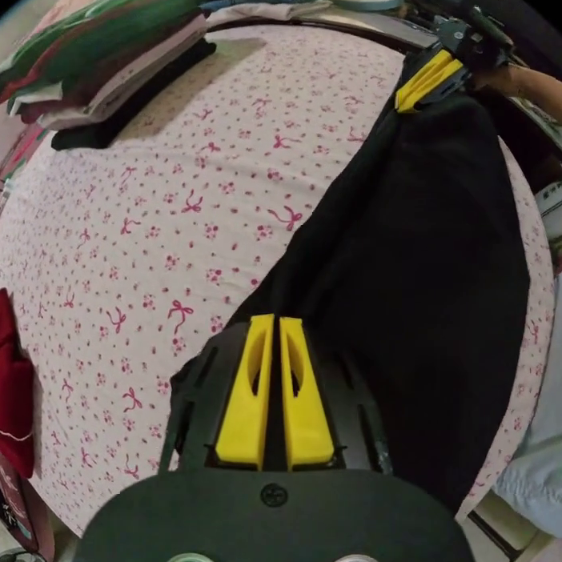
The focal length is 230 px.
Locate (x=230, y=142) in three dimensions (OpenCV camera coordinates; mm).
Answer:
(-69, -200, 292)

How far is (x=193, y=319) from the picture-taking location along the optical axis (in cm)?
23.0

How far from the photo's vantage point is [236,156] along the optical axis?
28.3cm

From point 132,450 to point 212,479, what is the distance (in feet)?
0.92

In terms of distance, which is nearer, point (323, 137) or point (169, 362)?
point (169, 362)

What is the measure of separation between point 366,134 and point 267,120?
14.2 centimetres

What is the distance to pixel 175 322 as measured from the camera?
23.1 centimetres

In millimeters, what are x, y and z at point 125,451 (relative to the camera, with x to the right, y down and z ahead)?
(-207, 210, 194)

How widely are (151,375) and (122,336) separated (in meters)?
0.06

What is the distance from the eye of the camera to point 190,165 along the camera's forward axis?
0.29 metres

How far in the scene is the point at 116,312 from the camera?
241 millimetres

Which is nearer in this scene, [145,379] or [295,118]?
[145,379]

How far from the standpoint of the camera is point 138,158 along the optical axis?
1.009ft

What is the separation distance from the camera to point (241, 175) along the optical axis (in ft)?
0.89

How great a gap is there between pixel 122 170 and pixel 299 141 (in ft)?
0.93

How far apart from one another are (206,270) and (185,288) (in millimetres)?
32

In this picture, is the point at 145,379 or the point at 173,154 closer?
the point at 145,379

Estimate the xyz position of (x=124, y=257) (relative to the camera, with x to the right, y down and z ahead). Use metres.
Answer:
(-0.206, -0.039, 0.260)

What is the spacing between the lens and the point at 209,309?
0.23 metres

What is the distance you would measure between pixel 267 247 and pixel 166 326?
0.467 ft

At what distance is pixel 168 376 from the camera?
21.7cm
